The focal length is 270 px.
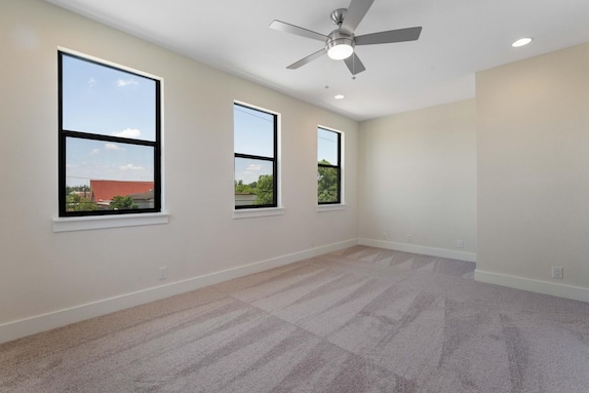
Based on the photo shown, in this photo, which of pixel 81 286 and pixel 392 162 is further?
pixel 392 162

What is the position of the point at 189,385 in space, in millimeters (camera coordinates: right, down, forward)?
(-646, 1150, 1642)

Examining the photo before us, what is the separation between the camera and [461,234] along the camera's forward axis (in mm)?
4746

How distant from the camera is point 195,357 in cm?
190

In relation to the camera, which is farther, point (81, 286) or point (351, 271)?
point (351, 271)

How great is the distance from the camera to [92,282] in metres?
2.42

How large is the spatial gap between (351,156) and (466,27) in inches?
132

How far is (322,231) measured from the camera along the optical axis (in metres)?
5.06

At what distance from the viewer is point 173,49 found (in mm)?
2890

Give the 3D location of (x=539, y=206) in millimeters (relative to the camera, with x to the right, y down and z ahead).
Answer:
(2840, 112, 3240)

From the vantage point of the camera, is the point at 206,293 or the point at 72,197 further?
the point at 206,293

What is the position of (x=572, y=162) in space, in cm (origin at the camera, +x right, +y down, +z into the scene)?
(302, -38, 304)

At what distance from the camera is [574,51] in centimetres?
298

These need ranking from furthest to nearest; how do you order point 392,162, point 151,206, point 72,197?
point 392,162 > point 151,206 > point 72,197

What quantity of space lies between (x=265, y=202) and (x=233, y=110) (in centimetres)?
144

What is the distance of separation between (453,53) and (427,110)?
2112 millimetres

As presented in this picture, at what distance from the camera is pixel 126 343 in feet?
6.73

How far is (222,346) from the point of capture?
6.71 feet

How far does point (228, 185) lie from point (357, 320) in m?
2.17

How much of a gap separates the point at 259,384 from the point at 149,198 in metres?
2.15

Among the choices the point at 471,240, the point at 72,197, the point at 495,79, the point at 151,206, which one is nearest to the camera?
the point at 72,197

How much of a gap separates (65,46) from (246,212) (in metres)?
2.52

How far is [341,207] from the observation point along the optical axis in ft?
18.0
